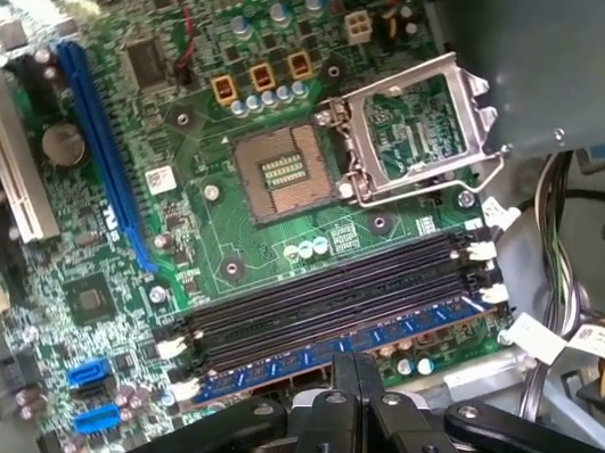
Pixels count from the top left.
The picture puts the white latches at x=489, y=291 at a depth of 20 centimeters.
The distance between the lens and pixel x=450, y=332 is 22 centimeters.
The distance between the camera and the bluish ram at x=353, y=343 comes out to 20 centimeters.
